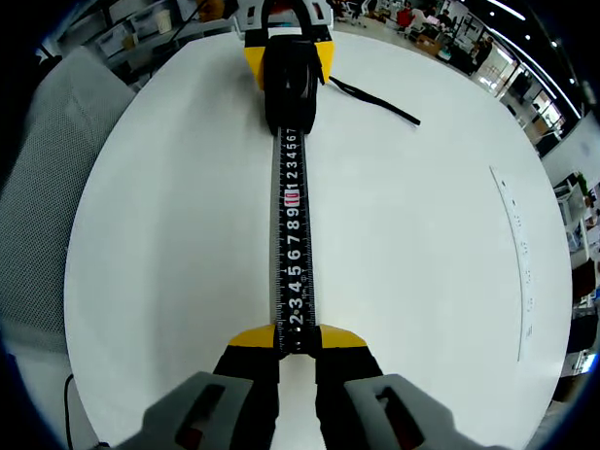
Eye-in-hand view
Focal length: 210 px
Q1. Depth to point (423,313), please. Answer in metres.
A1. It's about 0.13 m away.

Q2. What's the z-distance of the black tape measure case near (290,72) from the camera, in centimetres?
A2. Close to 13 cm.

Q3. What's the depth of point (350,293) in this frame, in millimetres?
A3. Roughly 132 mm from the viewpoint.

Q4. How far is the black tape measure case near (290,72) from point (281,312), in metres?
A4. About 0.17 m, straight-line.

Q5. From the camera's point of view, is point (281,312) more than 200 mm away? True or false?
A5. False

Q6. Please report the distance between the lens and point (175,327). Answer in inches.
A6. Looks like 4 in.

